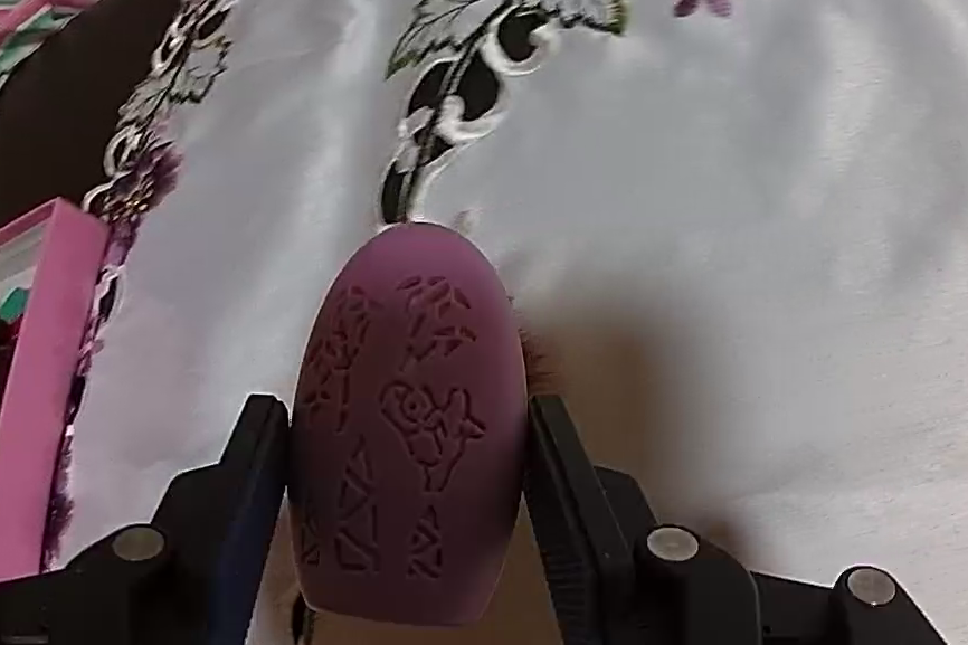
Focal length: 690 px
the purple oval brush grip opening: 4 centimeters.
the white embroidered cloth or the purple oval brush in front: The purple oval brush.
